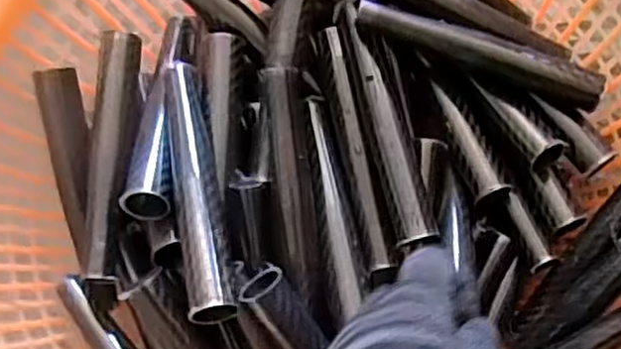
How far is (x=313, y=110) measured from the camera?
42.1 cm

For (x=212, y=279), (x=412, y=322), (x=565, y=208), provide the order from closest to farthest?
(x=412, y=322)
(x=212, y=279)
(x=565, y=208)

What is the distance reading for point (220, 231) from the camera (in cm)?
35.7

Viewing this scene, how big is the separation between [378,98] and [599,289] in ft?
0.52

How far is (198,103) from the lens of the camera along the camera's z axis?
0.40 m

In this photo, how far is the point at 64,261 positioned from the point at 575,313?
0.997ft

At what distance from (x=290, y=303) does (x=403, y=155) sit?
10.4 centimetres

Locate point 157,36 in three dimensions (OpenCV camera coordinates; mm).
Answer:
(-98, -89, 469)

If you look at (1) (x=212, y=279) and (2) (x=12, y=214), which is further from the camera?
(2) (x=12, y=214)

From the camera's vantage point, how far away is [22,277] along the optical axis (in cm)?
41.9

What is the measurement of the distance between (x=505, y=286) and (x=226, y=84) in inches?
8.13

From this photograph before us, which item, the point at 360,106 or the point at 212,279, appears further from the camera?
the point at 360,106

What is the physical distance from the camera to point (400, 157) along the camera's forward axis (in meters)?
0.39

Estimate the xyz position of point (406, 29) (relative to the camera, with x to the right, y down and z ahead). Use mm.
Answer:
(54, -82, 395)

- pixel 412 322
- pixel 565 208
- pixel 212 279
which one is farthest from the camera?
pixel 565 208

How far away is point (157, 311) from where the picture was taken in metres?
0.37

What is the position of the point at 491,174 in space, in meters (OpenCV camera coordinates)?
(0.104, 0.000, 0.395)

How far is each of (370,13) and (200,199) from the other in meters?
0.14

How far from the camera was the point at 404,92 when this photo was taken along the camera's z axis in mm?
428

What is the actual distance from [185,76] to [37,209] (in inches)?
4.84

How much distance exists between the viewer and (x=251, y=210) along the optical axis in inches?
15.27

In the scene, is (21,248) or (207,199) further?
(21,248)

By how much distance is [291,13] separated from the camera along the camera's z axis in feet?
1.34
